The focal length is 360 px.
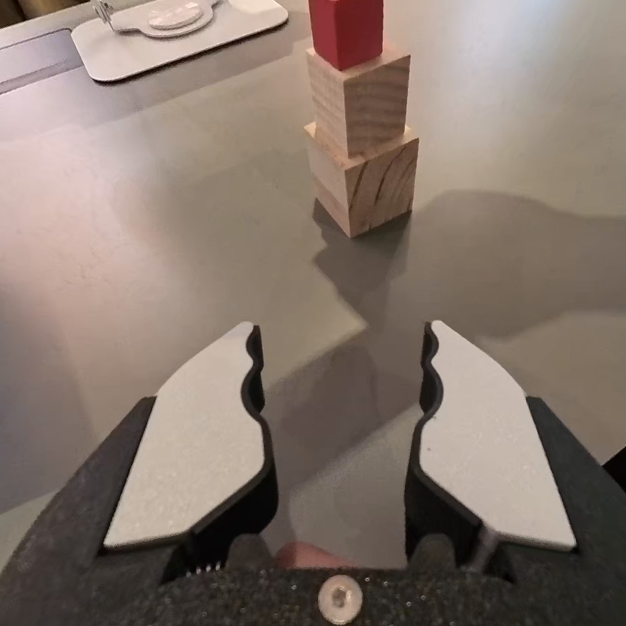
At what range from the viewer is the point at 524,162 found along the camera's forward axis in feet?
0.856

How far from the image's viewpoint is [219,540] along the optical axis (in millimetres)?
63

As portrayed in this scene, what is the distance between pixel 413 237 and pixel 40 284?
0.251 m

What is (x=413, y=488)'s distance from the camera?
68 mm

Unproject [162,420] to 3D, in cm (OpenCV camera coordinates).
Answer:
(-3.4, 2.6, 8.5)

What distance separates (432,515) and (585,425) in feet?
0.454

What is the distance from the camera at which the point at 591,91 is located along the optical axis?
0.976 ft

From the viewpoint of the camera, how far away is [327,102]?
203mm

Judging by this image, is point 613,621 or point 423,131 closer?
point 613,621

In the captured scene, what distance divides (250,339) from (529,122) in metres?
0.303

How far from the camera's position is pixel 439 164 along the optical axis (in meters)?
0.274

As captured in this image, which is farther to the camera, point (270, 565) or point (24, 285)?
point (24, 285)

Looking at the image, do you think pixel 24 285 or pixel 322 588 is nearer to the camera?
pixel 322 588

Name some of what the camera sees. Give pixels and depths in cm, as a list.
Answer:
- medium wooden cube (358,103): 18.9 cm
- grey table (104,246): 27.5 cm
- large wooden cube (365,186): 21.8 cm

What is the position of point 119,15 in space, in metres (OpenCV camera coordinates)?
(-0.226, -0.350, 0.500)

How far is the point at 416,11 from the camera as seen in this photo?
1.387ft

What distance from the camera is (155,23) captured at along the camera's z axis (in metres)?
0.455

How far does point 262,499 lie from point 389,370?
0.128 m
